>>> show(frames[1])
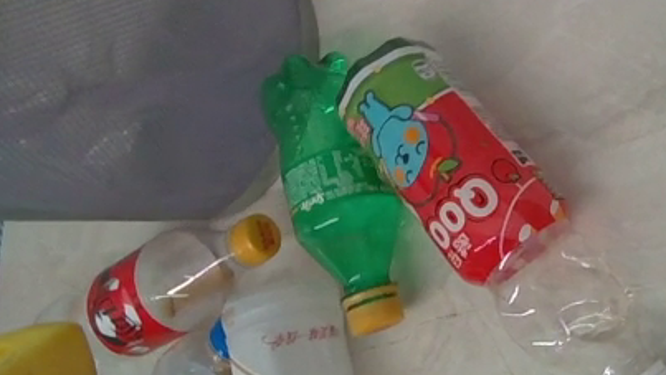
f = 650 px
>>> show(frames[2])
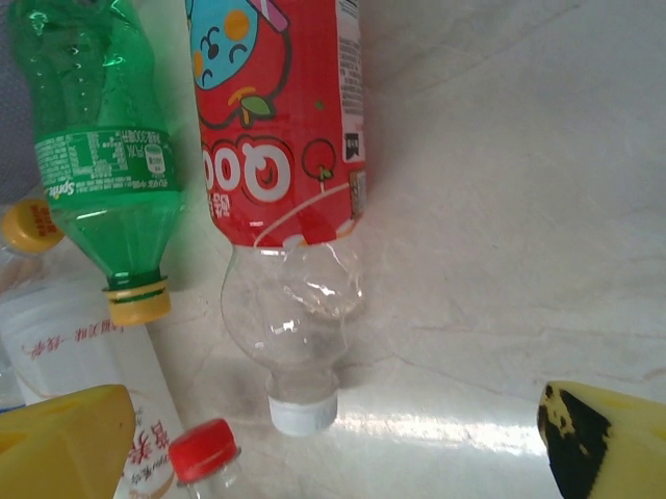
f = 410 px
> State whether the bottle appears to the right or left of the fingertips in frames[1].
right
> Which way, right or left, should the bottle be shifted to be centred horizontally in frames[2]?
right
